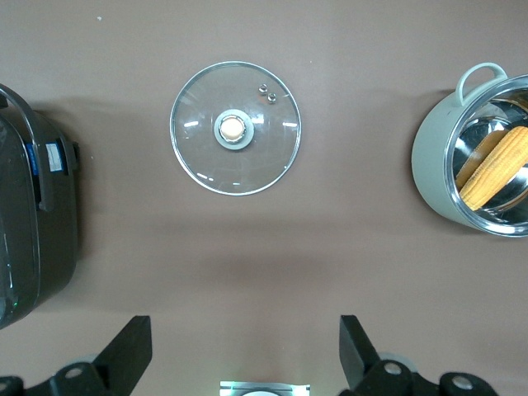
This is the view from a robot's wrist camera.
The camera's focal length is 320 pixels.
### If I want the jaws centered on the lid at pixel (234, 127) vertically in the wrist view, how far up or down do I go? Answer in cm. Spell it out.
Fifteen centimetres up

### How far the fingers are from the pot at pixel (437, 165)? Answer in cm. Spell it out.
Forty-four centimetres

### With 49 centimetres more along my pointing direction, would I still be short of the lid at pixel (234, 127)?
Nope

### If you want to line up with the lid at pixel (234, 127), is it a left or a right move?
Left

